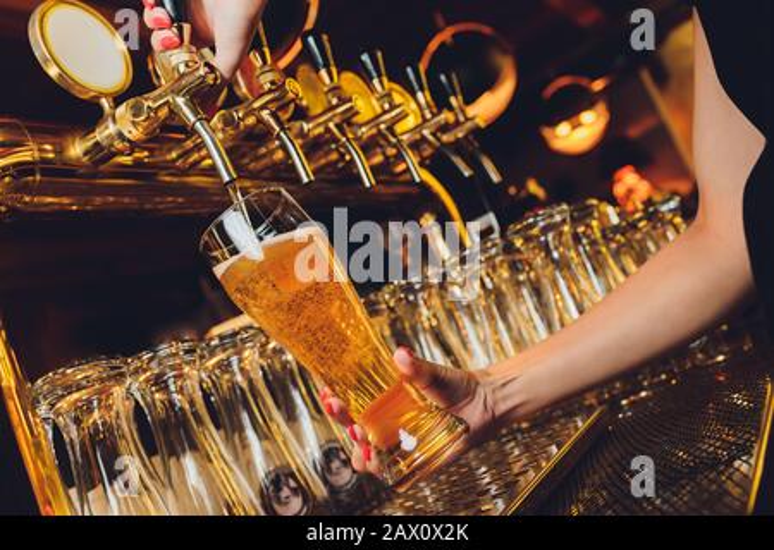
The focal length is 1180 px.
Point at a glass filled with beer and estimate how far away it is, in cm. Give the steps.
Pixel: (325, 325)
Endpoints: (233, 205), (432, 466)
Apparent size = sqrt((432 - 233)^2 + (466 - 205)^2) = 328 px
True size: about 20.5 cm
Distance from the camera = focal length * true size / apparent size = 1180 * 20.5 / 328 = 73.8 cm
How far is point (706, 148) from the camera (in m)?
0.783
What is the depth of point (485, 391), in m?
0.790
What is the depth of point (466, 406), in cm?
77.9
